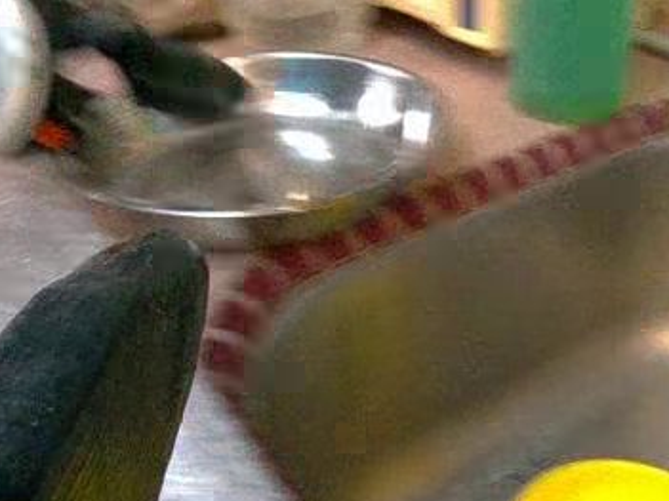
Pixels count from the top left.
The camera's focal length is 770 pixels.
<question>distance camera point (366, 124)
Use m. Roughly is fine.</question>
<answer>It's 0.38m away.</answer>
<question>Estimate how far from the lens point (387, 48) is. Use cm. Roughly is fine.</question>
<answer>The camera is 47cm from point (387, 48).</answer>
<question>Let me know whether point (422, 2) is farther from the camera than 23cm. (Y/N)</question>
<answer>Y</answer>
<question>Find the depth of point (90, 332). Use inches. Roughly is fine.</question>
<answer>3in from the camera.</answer>
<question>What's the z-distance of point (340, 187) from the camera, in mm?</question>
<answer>Depth: 334mm.</answer>
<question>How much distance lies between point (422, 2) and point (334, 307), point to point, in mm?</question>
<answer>214mm or so.</answer>
